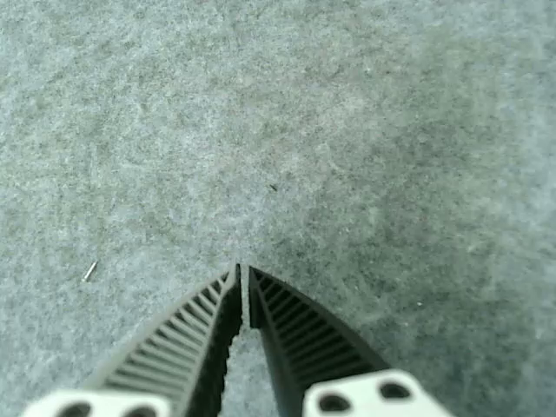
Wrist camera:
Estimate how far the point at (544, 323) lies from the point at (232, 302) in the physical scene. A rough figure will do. 11 cm
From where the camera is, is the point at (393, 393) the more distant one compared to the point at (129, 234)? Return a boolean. false
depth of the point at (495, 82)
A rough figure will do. 16 cm
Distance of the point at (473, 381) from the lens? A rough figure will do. 14 cm
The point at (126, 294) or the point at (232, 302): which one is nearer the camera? the point at (232, 302)
